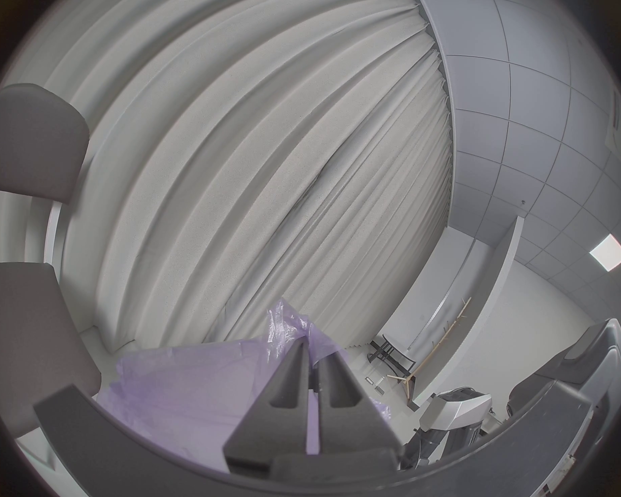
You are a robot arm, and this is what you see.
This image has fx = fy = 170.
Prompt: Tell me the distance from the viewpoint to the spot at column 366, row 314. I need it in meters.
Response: Somewhere near 1.96m.

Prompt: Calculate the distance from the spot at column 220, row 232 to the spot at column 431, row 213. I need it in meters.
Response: They're about 2.42m apart.

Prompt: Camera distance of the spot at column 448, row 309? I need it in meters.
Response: 2.61m, roughly.

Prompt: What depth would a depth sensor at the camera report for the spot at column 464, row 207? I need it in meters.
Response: It's about 2.37m away.

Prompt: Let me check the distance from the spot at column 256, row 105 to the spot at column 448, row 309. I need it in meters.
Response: Just about 3.82m.

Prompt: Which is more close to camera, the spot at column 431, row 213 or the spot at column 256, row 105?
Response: The spot at column 256, row 105 is closest.

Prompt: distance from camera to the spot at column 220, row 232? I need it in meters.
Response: The camera is 0.55m from the spot at column 220, row 232.

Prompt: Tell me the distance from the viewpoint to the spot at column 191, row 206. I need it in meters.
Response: Depth: 0.52m.

